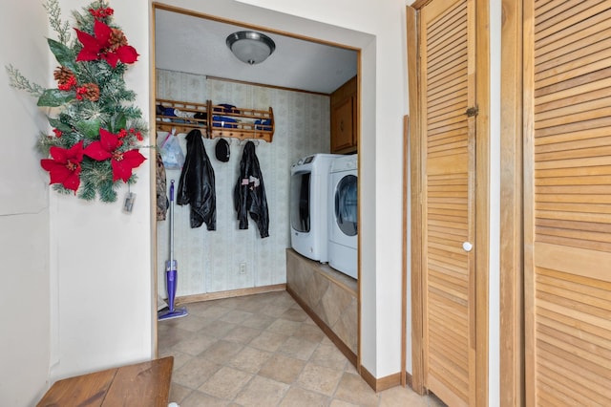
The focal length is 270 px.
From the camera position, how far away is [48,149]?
0.96 meters

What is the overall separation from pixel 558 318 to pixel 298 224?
212cm

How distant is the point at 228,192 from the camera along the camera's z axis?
117 inches

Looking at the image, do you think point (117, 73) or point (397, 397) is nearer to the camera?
point (117, 73)

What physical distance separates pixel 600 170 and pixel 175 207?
2979 mm

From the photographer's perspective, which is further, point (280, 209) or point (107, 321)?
point (280, 209)

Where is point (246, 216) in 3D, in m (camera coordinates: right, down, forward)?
(-0.64, 0.14, 2.94)

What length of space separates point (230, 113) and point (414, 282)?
243cm

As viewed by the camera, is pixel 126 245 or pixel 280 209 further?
pixel 280 209

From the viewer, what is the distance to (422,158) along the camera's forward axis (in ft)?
4.80

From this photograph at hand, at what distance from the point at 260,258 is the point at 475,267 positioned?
2320mm

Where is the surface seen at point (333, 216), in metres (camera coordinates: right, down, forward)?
(0.23, 0.11, 2.25)

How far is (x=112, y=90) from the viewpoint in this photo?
100 cm

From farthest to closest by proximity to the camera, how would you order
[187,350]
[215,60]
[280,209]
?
[280,209] > [215,60] > [187,350]

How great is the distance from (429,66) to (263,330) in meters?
2.23

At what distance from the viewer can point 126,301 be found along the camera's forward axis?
1.09 m

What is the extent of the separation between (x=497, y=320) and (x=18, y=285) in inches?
67.7

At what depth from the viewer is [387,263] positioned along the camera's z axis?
1.58 m

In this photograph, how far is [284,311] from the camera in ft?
8.64

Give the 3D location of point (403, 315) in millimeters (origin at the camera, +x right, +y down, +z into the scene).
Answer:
(576, 660, 1597)

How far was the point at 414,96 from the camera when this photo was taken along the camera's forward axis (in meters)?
1.48

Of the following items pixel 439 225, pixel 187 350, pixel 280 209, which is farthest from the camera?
pixel 280 209

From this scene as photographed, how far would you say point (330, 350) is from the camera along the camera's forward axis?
2.00 metres
